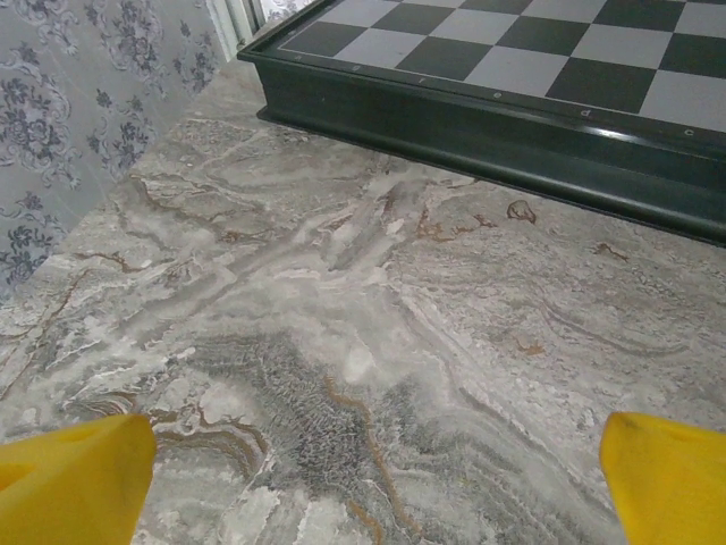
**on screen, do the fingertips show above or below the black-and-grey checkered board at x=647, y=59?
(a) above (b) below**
(b)

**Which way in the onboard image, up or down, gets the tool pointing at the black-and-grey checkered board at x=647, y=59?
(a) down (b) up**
(b)

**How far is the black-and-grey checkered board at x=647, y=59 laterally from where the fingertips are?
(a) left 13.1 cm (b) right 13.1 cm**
(b)

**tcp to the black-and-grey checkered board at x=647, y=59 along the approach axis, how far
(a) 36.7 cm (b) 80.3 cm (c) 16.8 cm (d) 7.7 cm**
(c)

